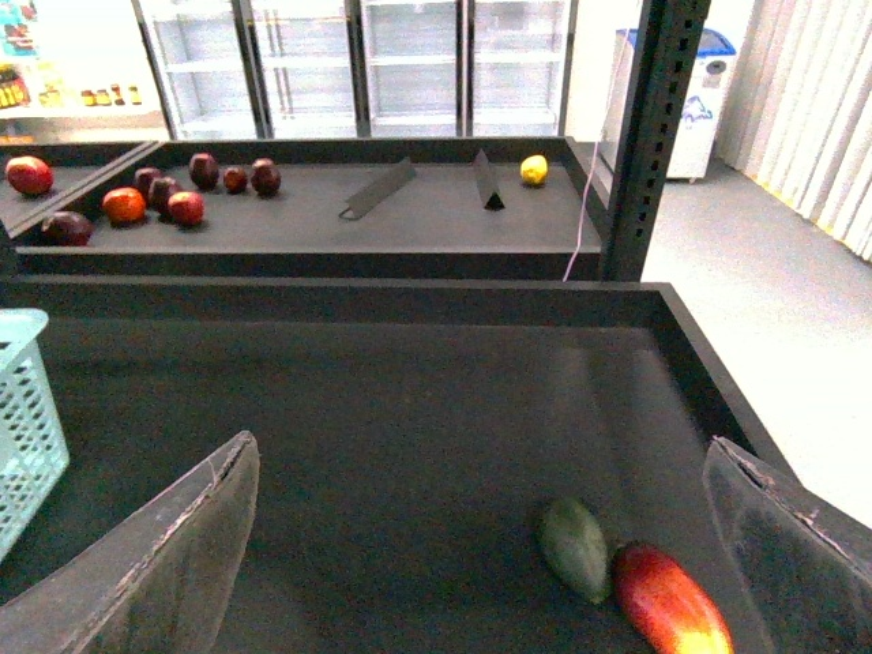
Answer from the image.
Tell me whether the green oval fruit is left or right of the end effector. Right.
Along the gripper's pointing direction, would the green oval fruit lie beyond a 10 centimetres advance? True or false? True.
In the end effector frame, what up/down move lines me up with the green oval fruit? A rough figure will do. Down by 34 centimetres.
